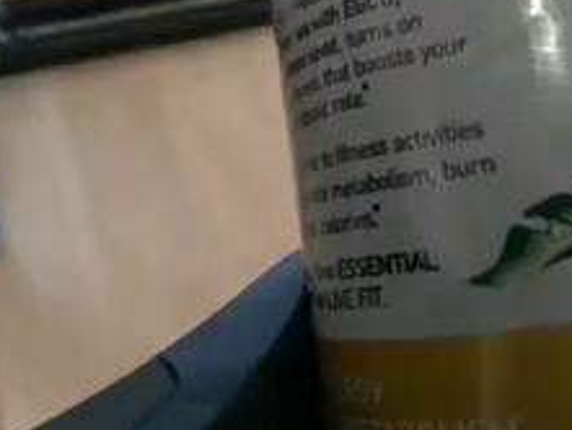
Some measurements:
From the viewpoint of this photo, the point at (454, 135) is 0.07 m away.
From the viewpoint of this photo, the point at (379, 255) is 0.08 m away.
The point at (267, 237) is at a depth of 0.57 m.
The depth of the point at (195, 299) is 0.55 m.
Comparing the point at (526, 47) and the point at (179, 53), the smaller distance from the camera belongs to the point at (526, 47).
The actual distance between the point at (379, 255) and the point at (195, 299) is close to 0.47 m.
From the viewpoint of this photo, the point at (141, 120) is 0.65 m away.
